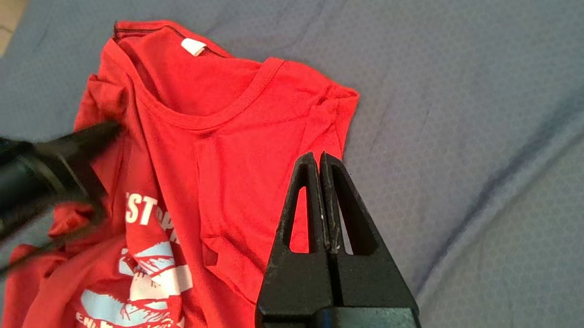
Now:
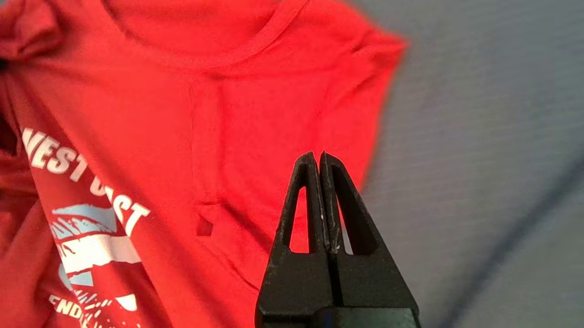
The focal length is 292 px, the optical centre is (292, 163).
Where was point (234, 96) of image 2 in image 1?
[228, 143]
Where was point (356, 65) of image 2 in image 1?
[321, 116]
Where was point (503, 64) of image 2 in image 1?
[432, 109]
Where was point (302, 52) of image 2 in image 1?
[279, 107]
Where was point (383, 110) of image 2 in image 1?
[345, 148]
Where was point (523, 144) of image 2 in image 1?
[451, 170]
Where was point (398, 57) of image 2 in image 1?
[353, 107]
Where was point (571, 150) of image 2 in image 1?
[486, 173]
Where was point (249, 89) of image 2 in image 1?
[240, 136]
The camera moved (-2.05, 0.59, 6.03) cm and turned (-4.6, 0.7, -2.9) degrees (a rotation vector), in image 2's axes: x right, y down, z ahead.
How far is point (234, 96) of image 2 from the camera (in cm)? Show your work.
In image 1: (228, 143)
Lens distortion: small
Corrected for the turn = (228, 143) rotated by (4.6, -0.7, 2.9) degrees = (225, 116)
Parallax in y = 116 - 96 = 20 px
Pixels from centre = 116 - 163 = -47 px
Depth = (focal length * move down - pixels from centre * move ahead) / parallax = (292 * 0.59 - (-47) * 6.03) / 20 = (172.28 - (-283.41)) / 20 = 455.69 / 20 = 22.8 cm
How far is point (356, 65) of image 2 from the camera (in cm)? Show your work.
In image 1: (321, 116)
Lens distortion: small
Corrected for the turn = (321, 116) rotated by (4.6, -0.7, 2.9) degrees = (321, 93)
Parallax in x = 321 - 356 = -35 px
Pixels from centre = 321 - 292 = 29 px
Depth = (focal length * move right - pixels from centre * move ahead) / parallax = (292 * (-2.05) - 29 * 6.03) / (-35) = (-598.6 - 174.87) / (-35) = -773.47 / (-35) = 22.1 cm
